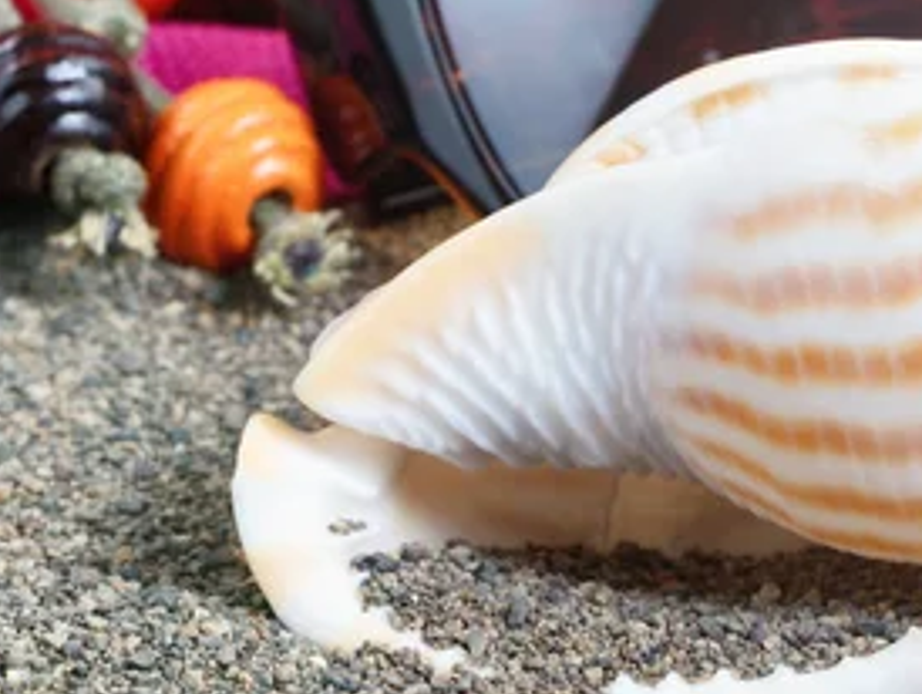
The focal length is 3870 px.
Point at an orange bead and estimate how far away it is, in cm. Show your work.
Location: (227, 170)
Edges: (166, 254), (280, 92)
Span in the image = sqrt((280 - 166)^2 + (254 - 92)^2) = 198 px
Actual span ≈ 1.4 cm
Distance = focal length * actual span / span in the image = 3870 * 1.4 / 198 = 27.4 cm
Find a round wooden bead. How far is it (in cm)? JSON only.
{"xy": [42, 106], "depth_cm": 27.2}
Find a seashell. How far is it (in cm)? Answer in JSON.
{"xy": [778, 365], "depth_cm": 22.4}
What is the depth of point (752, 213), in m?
0.224
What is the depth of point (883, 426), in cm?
22.3
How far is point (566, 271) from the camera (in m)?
0.229
